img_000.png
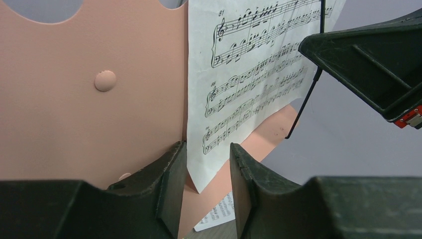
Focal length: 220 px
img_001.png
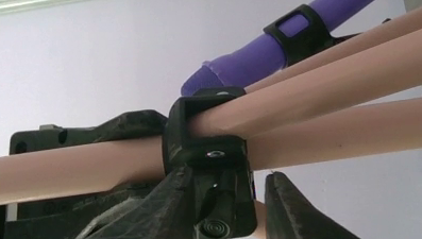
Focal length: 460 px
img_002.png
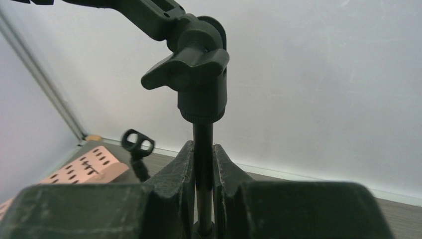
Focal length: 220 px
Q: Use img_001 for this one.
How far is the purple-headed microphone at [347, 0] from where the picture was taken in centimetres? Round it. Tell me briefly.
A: 40 centimeters or so.
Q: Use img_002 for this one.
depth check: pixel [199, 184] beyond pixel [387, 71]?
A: no
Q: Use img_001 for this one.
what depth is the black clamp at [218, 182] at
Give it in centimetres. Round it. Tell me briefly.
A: 15 centimeters from the camera.
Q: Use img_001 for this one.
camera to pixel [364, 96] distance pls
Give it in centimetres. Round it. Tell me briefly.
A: 13 centimeters from the camera.
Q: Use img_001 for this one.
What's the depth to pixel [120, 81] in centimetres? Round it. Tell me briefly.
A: I'd estimate 86 centimeters.
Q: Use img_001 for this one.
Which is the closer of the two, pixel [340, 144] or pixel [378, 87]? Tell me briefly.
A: The nearer one is pixel [378, 87].
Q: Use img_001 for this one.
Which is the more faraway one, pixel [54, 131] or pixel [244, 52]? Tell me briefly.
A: Looks like pixel [244, 52].
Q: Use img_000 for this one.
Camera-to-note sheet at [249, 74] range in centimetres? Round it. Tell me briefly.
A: Its depth is about 16 centimeters.
